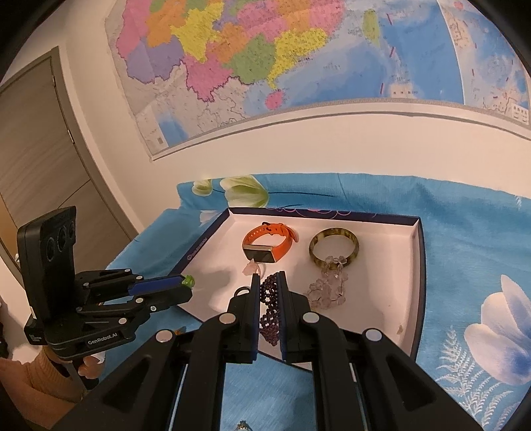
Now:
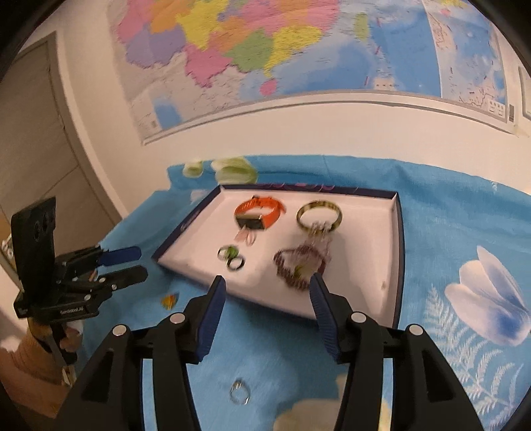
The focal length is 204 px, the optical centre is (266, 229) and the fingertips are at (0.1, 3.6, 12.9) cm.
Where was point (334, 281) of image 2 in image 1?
[344, 323]
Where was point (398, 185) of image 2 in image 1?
[419, 205]
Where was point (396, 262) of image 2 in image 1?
[416, 302]
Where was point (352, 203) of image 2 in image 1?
[370, 230]
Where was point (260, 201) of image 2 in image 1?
[270, 228]
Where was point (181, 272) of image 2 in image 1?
[187, 312]
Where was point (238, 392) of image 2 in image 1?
out of view
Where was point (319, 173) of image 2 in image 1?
[334, 194]
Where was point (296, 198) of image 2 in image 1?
[309, 225]
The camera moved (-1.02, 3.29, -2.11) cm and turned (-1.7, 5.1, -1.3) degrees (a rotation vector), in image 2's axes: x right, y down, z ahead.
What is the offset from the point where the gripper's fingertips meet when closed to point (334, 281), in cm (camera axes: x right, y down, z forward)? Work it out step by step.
Same point in image 1: (344, 323)
Lens distortion: too large to triangulate
Depth ≈ 19.3 cm
Right of the camera ≈ 6.8 cm
Down from the camera ≈ 5.3 cm
Offset = (right, down, depth) − fingertips = (6.8, 5.3, 19.3) − (0.1, 3.6, 12.9) = (6.7, 1.7, 6.4) cm
Between the fingers? no
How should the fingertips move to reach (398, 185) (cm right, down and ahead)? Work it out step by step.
Same point in image 1: (419, 205)
Lens distortion: too large to triangulate
Depth ≈ 26.1 cm
Right of the camera ≈ 20.2 cm
Down from the camera ≈ -6.8 cm
Offset = (right, down, depth) − fingertips = (20.2, -6.8, 26.1) − (0.1, 3.6, 12.9) = (20.1, -10.4, 13.2) cm
Between the fingers? no
